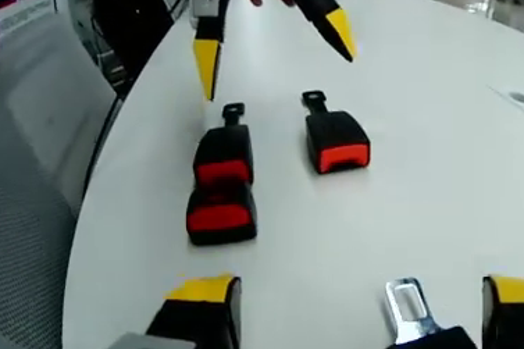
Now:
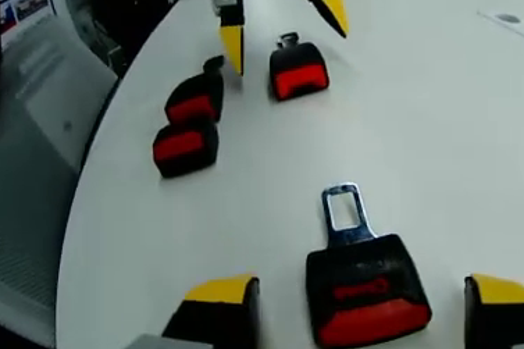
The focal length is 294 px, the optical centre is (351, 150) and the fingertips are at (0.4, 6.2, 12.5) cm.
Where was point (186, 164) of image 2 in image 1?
[225, 236]
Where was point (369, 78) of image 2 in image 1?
[398, 154]
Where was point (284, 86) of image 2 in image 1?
[326, 161]
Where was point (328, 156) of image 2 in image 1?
[378, 243]
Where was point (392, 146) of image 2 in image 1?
[436, 235]
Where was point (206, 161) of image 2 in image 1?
[247, 235]
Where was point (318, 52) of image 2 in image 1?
[360, 127]
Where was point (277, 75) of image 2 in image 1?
[322, 150]
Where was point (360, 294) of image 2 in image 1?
out of view
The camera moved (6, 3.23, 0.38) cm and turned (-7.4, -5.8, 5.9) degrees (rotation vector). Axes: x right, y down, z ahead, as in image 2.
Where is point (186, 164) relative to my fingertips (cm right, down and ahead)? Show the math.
In image 1: (225, 236)
Lens distortion: too large to triangulate
Estimated depth ≈ 19.0 cm
Right of the camera ≈ -12.0 cm
Down from the camera ≈ 1.1 cm
From the fingertips = (right, down, depth) − fingertips = (-12.0, 1.1, 19.0) − (0.4, 6.2, 12.5) = (-12.4, -5.1, 6.5) cm
Would closing now pinch that exact spot? no
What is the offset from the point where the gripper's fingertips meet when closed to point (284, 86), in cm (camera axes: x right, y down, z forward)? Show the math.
In image 1: (326, 161)
Lens distortion: small
With the camera's turn undone = (326, 161) rotated by (7.4, 5.8, -5.9) degrees = (355, 124)
Disparity in x = 355 − 284 = 71 px
Pixels from centre = 355 − 351 = 4 px
Depth = (focal length × move right − pixels from centre × move ahead) / disparity = (294 × 6 − 4 × 0.38) / 71 = (1764 − 1.52) / 71 = 1762.48 / 71 = 24.8 cm
Right of the camera ≈ -5.9 cm
Down from the camera ≈ -5.5 cm
From the fingertips = (right, down, depth) − fingertips = (-5.9, -5.5, 24.8) − (0.4, 6.2, 12.5) = (-6.3, -11.7, 12.3) cm
Would closing now pinch that exact spot? no
